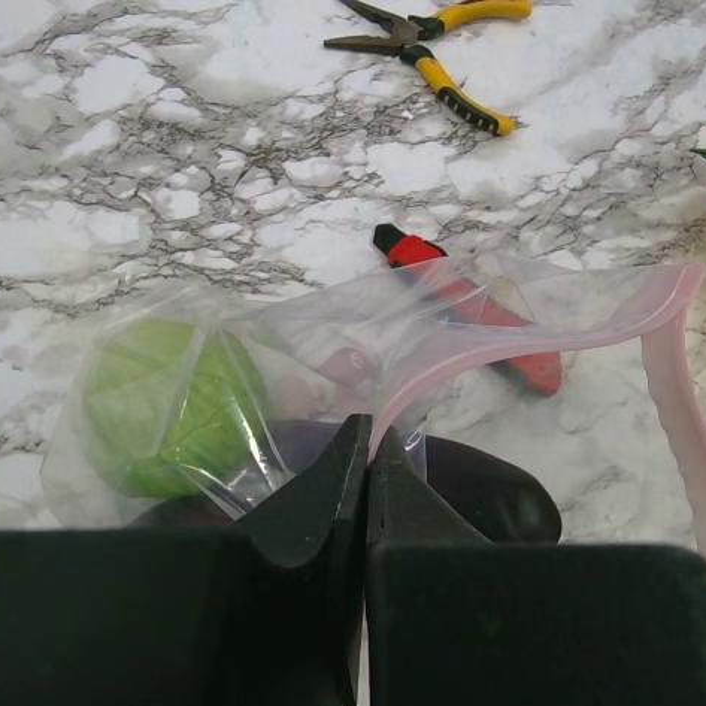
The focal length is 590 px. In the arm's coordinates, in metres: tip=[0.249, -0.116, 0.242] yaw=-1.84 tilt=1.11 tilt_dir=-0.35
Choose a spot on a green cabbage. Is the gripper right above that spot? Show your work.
Green cabbage: pixel (172, 394)
Going straight down, the gripper lands at: (326, 477)
Error right in the image ≈ -0.079 m
Error up in the image ≈ 0.035 m
Image right, in the arm's axes = (cos(yaw), sin(yaw)) = (cos(-1.84), sin(-1.84)) = (-0.266, -0.964)
Image up, in the arm's axes = (-sin(yaw), cos(yaw)) = (0.964, -0.266)
Move = error right × image right + error up × image up = -0.079 × (-0.266, -0.964) + 0.035 × (0.964, -0.266) = (0.055, 0.067) m
Target = tip + move = (0.249, -0.116) + (0.055, 0.067) = (0.304, -0.049) m
Length of the move = √(0.055² + 0.067²) = 0.087 m
Lined up (within 0.02 m)? 0.087 ≥ 0.02, so no
